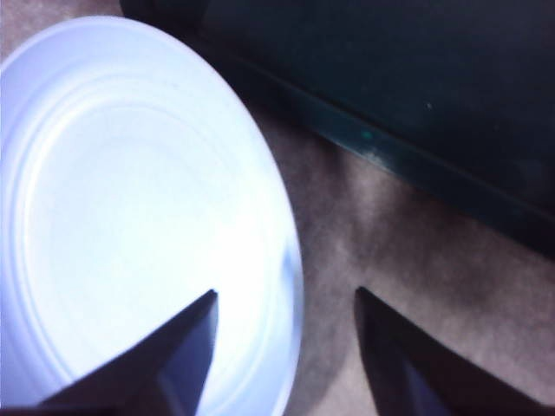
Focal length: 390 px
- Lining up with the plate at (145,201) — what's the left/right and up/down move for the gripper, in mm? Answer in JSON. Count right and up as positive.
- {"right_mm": -62, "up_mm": 12}
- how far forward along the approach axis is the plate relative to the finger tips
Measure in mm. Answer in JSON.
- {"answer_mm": 57}
